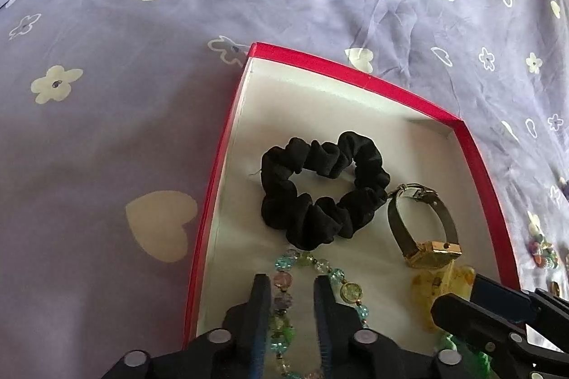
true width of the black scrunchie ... 54 mm
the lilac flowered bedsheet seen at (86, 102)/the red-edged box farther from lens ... the red-edged box
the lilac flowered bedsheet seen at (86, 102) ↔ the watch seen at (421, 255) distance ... 231 mm
